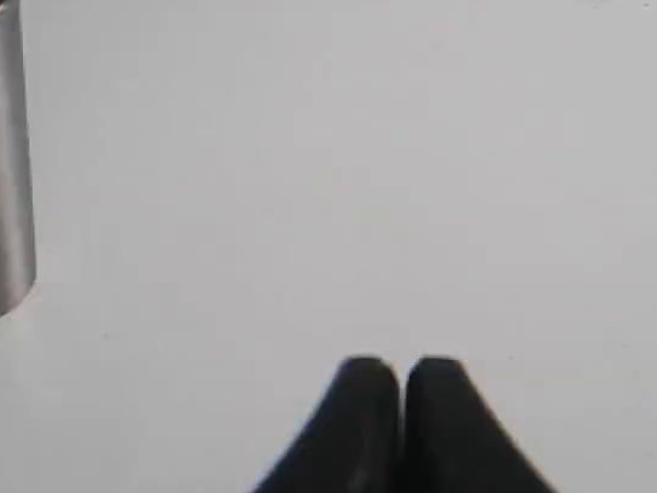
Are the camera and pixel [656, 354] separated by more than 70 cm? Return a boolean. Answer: False
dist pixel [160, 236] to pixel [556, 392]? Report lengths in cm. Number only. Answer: 17.6
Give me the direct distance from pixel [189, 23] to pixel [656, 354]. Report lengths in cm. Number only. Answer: 35.0
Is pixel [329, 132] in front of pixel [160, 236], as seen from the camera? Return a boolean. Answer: False
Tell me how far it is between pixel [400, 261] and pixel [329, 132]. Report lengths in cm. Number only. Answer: 11.1
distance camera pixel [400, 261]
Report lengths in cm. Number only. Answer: 44.9
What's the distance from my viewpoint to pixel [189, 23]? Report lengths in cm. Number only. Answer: 63.3
